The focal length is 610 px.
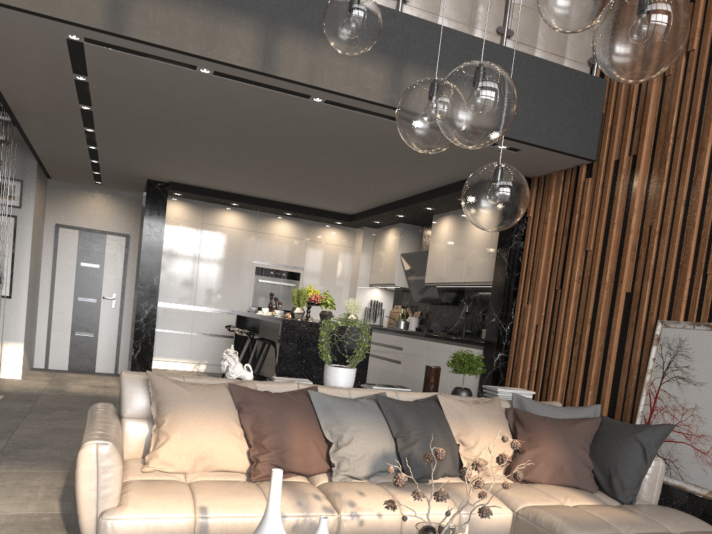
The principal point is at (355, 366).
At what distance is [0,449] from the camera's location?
14.4 feet

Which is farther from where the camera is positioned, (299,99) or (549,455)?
(299,99)

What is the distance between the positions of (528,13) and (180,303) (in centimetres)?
554

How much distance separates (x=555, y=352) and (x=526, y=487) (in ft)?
5.77

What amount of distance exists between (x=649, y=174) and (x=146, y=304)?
5.91m

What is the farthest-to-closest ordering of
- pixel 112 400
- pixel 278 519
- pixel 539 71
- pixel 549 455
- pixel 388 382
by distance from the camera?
pixel 388 382, pixel 112 400, pixel 539 71, pixel 549 455, pixel 278 519

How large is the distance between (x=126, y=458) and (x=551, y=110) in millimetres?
3757

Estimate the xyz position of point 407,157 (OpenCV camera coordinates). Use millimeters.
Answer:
(437, -1784, 5205)

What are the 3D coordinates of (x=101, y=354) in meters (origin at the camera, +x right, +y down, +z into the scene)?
(-3.72, -0.16, 8.91)

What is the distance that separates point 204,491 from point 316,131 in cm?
318

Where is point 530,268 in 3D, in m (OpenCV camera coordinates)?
(1.52, -0.85, 5.31)

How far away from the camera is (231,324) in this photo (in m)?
8.51

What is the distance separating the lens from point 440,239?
276 inches

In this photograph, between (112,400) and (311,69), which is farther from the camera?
(112,400)

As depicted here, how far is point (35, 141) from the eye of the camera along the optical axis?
6.25 metres

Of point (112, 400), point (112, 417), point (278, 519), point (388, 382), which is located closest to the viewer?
point (278, 519)

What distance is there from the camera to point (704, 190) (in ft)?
12.4

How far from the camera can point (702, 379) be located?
3.63 metres

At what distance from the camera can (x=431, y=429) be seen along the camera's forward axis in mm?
3486

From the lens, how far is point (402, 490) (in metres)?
3.10

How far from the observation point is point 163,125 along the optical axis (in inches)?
201

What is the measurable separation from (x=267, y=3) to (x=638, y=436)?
338 cm

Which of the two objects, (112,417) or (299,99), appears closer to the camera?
(112,417)
